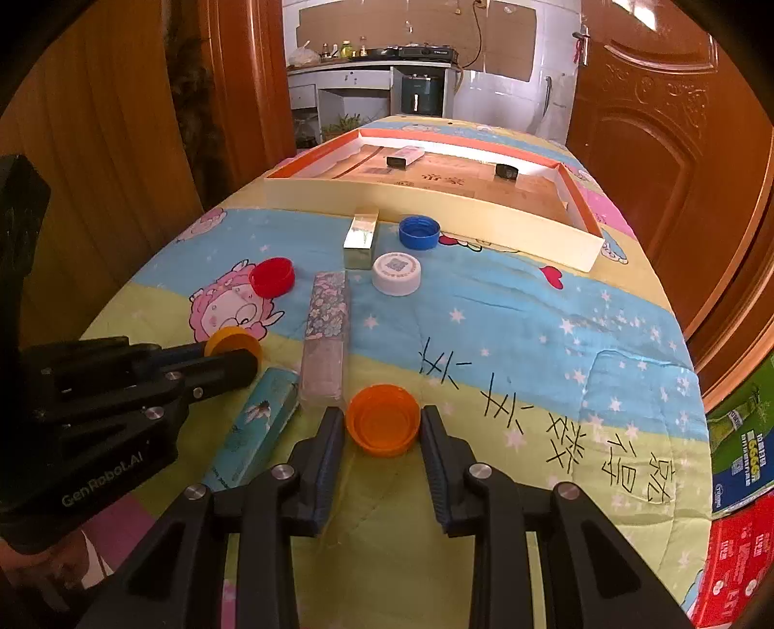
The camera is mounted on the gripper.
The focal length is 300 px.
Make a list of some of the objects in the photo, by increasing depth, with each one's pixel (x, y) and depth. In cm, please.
- teal box: [246, 450], 11.0 cm
- white bottle cap: [395, 274], 17.4 cm
- red bottle cap: [273, 277], 18.3 cm
- gold box: [359, 242], 18.9 cm
- blue bottle cap: [416, 232], 21.5 cm

